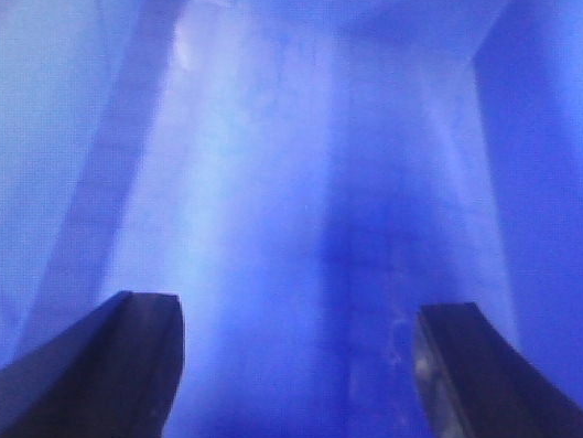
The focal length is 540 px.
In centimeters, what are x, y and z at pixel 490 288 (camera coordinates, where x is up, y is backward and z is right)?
(-4.8, -37.9, 13.8)

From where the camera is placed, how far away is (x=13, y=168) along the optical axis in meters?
0.27

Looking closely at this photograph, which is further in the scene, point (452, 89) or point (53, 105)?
point (452, 89)

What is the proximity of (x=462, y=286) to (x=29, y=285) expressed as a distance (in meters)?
0.27

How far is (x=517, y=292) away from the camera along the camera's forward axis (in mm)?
372

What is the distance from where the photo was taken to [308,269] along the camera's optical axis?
361 millimetres

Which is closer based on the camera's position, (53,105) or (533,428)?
(533,428)

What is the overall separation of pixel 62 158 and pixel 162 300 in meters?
0.25

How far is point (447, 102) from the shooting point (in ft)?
1.54

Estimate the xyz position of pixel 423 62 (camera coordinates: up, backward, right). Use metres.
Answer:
(0.142, -0.491, 0.119)

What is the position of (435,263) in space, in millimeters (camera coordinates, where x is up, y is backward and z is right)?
(-31, -383, 101)

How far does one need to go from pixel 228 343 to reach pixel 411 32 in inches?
12.77

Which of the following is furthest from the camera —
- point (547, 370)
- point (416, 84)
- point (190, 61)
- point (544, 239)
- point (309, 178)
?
point (416, 84)

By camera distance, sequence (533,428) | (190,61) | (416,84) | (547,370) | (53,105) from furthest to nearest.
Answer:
(416,84), (190,61), (547,370), (53,105), (533,428)

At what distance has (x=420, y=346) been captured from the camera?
106 mm

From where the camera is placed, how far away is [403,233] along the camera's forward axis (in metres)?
0.39

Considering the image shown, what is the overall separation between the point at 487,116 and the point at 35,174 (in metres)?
0.35

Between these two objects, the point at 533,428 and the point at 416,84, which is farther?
the point at 416,84

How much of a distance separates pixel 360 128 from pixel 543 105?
0.434ft

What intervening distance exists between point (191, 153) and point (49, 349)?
0.31m

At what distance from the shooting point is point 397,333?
0.35 metres

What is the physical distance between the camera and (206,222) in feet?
1.19

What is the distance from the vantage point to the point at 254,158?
39.8cm
